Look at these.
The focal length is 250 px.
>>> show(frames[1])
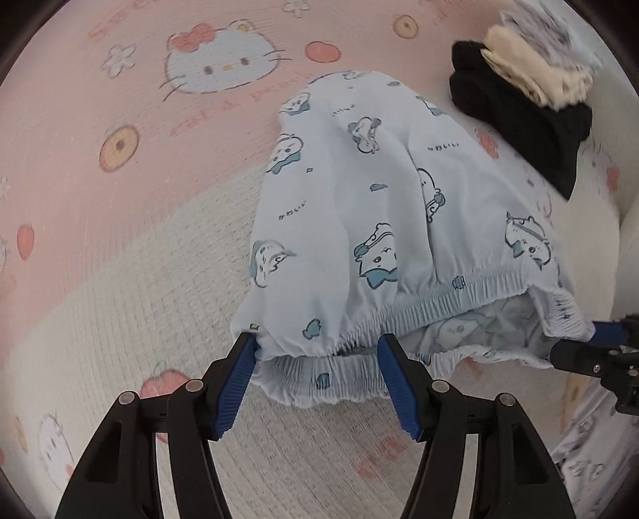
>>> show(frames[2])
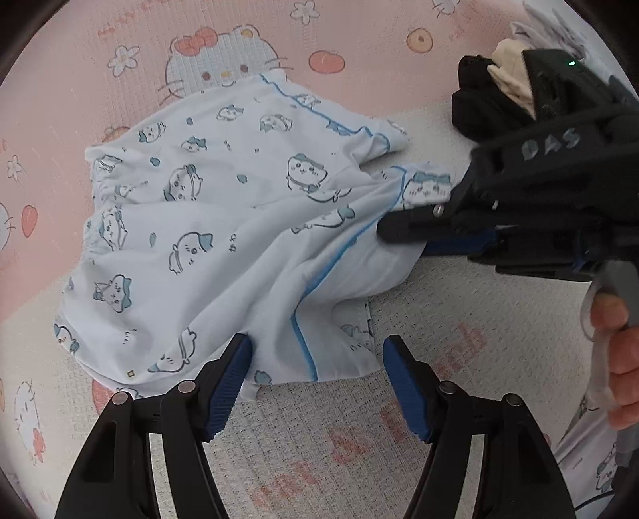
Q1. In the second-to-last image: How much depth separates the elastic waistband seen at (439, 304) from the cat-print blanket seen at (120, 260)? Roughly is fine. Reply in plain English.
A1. The cat-print blanket seen at (120, 260) is more remote from the camera than the elastic waistband seen at (439, 304) by 4 centimeters.

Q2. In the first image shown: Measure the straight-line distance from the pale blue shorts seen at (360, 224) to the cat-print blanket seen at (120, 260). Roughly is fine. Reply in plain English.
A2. The pale blue shorts seen at (360, 224) and the cat-print blanket seen at (120, 260) sit about 19 centimeters from each other.

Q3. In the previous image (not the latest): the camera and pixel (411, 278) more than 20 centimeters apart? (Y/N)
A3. N

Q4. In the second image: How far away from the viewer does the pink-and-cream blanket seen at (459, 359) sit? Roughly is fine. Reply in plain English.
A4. The pink-and-cream blanket seen at (459, 359) lies at roughly 12 centimeters from the camera.

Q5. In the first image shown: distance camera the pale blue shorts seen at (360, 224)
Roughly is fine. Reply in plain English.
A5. The pale blue shorts seen at (360, 224) has a depth from the camera of 13 centimeters.

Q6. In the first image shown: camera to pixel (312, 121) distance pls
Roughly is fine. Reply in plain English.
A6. Measured from the camera, pixel (312, 121) is 16 centimeters away.

